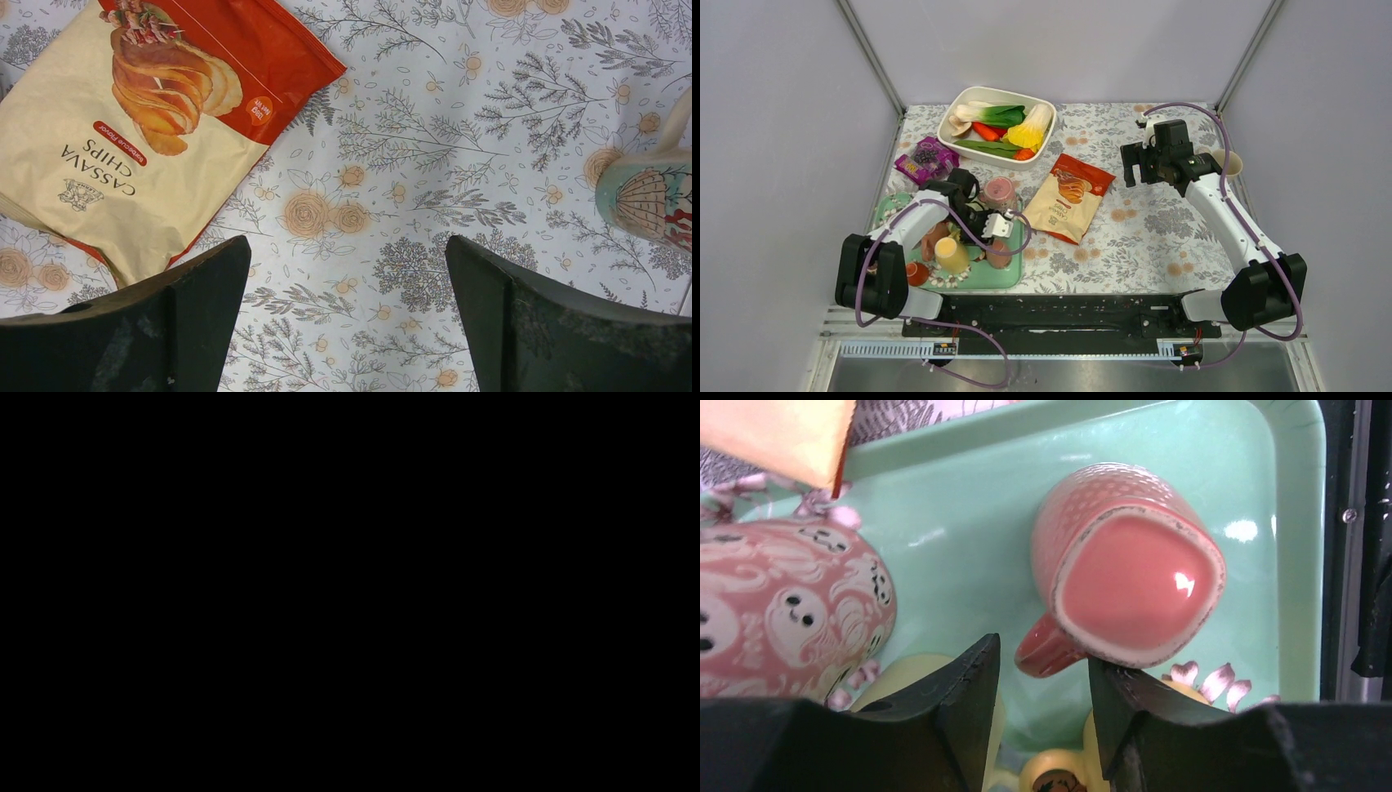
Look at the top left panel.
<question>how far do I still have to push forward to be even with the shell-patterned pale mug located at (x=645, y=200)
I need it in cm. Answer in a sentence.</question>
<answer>Along the gripper's pointing direction, the shell-patterned pale mug located at (x=645, y=200) lies ahead of the fingertips by 8.8 cm.</answer>
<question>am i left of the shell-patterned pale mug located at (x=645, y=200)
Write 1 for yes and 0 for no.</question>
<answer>1</answer>
